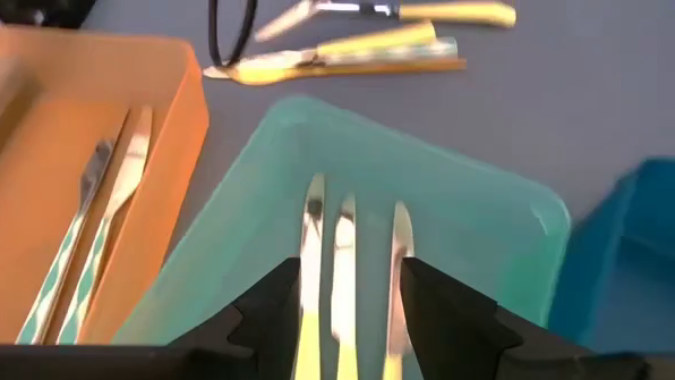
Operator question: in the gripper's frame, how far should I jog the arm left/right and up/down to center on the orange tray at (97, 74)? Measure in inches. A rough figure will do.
Left 8 in, then up 2 in.
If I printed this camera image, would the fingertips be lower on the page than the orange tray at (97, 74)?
Yes.
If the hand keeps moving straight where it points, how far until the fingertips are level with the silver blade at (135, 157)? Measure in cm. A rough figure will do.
Approximately 20 cm.
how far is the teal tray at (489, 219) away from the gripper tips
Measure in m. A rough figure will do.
Approximately 0.18 m.
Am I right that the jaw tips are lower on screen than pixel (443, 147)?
Yes.
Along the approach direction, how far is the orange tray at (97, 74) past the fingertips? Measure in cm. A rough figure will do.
Approximately 23 cm.
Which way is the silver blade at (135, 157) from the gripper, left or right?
Left.
